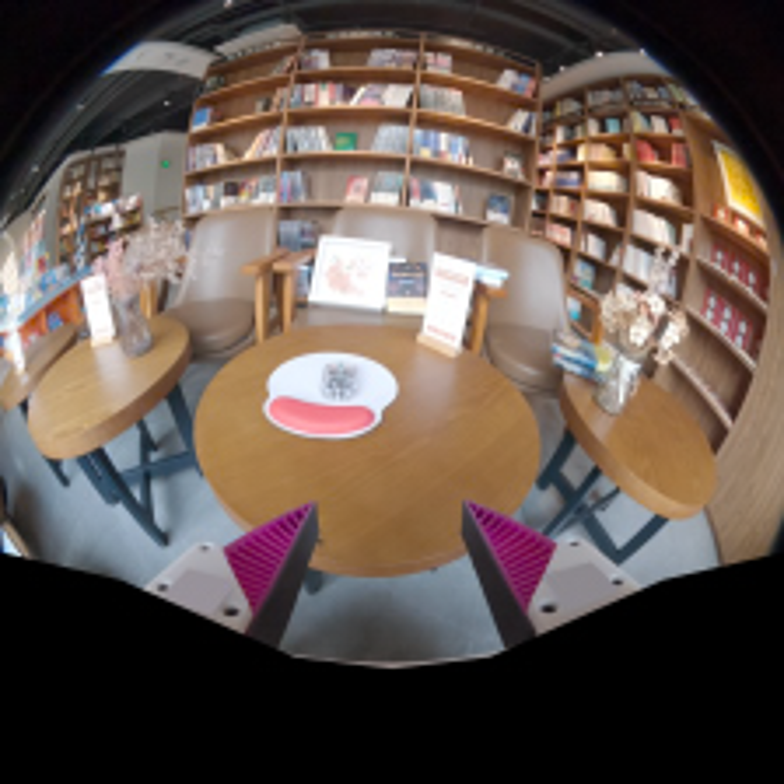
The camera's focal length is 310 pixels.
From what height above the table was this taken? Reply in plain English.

The lens's height over the table is 32.3 cm.

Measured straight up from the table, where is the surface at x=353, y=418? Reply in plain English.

Measured up from the table, the surface at x=353, y=418 is at 1.6 cm.

